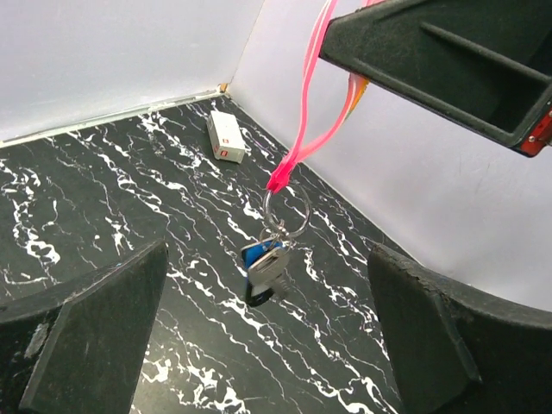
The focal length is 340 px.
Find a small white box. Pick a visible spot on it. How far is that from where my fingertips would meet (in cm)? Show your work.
Where the fingertips would meet: at (265, 252), depth: about 14.9 cm
Small white box: at (225, 134), depth: about 66.7 cm
Forward = object depth - fingertip depth = 66.7 - 14.9 = 51.8 cm
Right of the fingertips: about -8.5 cm
Down from the fingertips: about -16.7 cm
Total distance = sqrt(forward^2 + right^2 + down^2) = sqrt(51.8^2 + (-8.5)^2 + (-16.7)^2) = 55.1 cm
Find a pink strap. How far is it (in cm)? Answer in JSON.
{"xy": [319, 30], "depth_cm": 12.7}
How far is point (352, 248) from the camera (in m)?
0.661
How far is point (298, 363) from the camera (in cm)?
45.4
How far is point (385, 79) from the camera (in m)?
0.128
